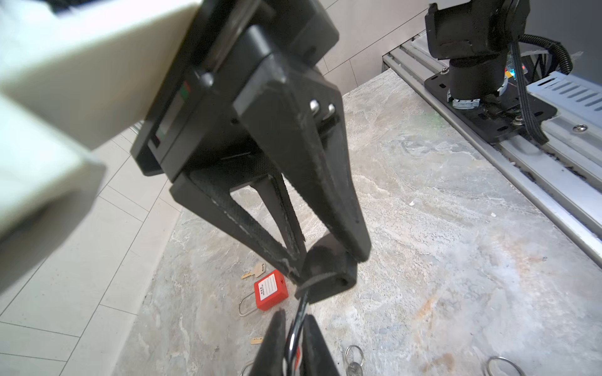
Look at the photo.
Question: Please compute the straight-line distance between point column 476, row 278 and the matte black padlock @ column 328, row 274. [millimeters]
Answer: Best guess: 220 millimeters.

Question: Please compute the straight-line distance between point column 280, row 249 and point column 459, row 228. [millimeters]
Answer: Best guess: 248 millimeters.

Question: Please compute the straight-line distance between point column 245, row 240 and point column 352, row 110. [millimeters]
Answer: Best guess: 493 millimeters.

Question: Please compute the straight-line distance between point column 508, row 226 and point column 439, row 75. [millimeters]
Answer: Best guess: 308 millimeters.

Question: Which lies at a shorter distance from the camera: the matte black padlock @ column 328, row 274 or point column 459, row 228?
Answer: Closer: the matte black padlock @ column 328, row 274

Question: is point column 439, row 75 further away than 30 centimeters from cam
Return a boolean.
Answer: true

